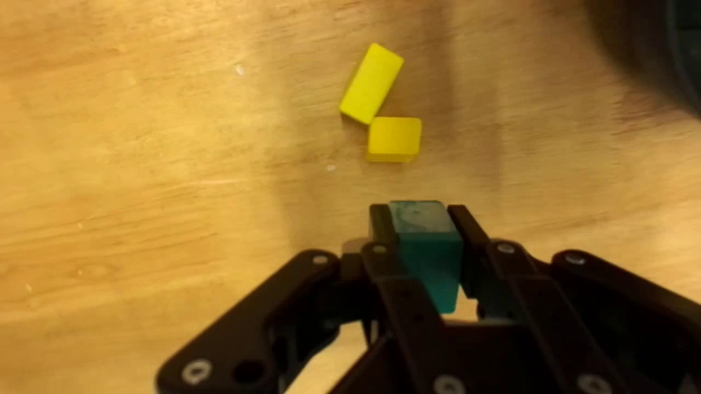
Checking: how far is the green block seen at (x=429, y=237) from my camera right now?
A: 3.7 inches
B: 5.6 inches
B: 5.6 inches
Determine the physical width of the yellow block seen at (x=378, y=70). I need it in inches.
0.7 inches
Work out how long the yellow block seen at (x=378, y=70) is.
A: 3.4 inches
B: 2.2 inches
C: 1.5 inches
C: 1.5 inches
Distance between the yellow block seen at (x=378, y=70) and the green block seen at (x=429, y=237) please
A: 16.5 inches
B: 3.8 inches
C: 7.9 inches
D: 34.2 inches
B: 3.8 inches
